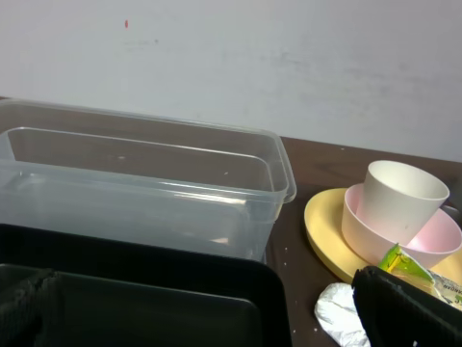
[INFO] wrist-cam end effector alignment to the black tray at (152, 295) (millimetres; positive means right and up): -48, -144
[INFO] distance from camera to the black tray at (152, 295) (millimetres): 274
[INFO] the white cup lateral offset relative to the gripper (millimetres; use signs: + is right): 193
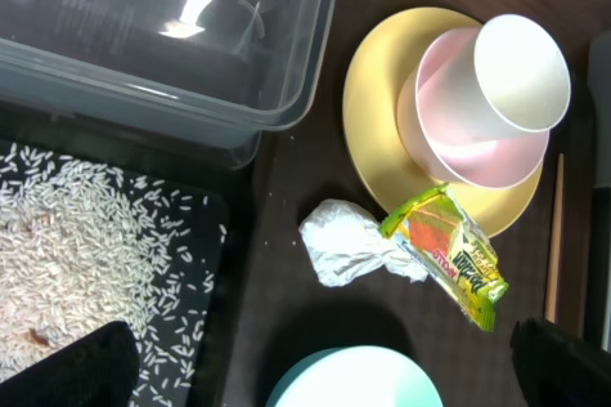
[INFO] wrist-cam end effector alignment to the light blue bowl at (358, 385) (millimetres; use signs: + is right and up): 24, -162
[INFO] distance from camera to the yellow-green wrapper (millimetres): 279
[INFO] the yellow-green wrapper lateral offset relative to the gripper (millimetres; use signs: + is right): 73
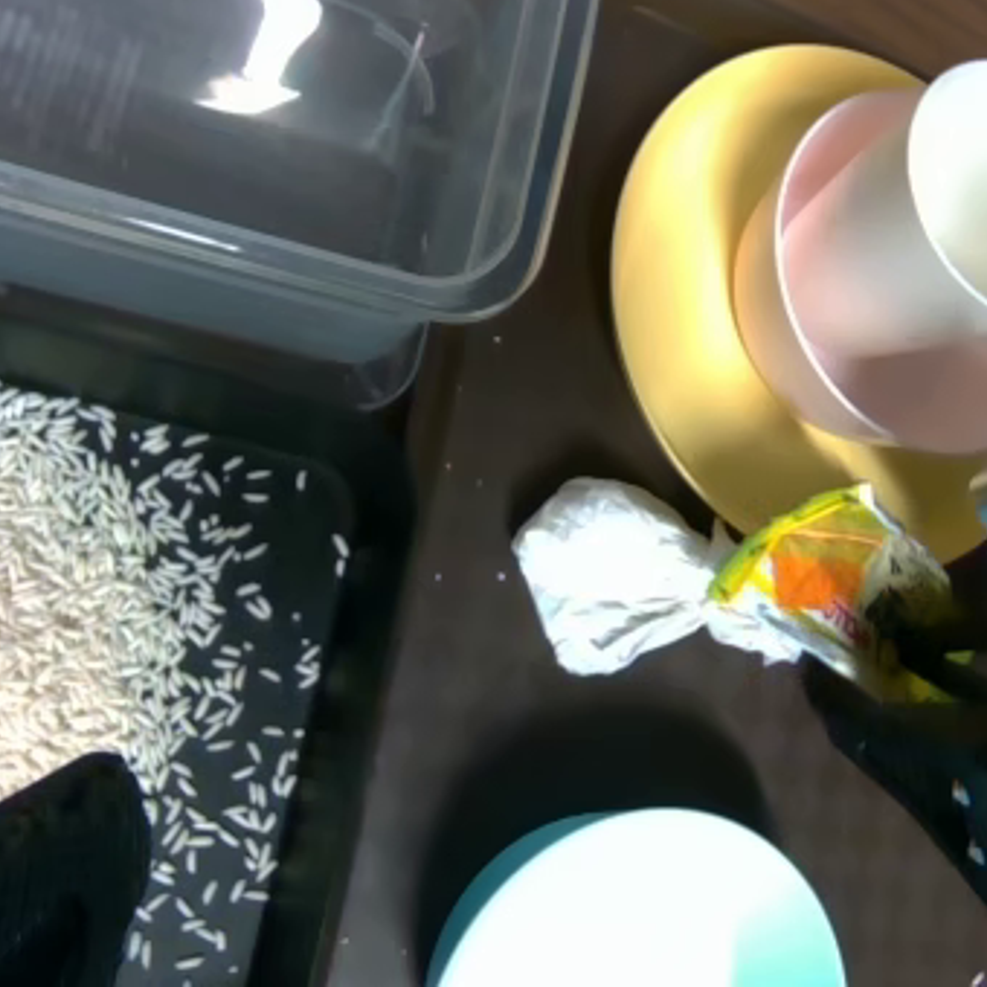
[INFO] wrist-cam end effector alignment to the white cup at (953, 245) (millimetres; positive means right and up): 104, 15
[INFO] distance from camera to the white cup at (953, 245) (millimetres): 250
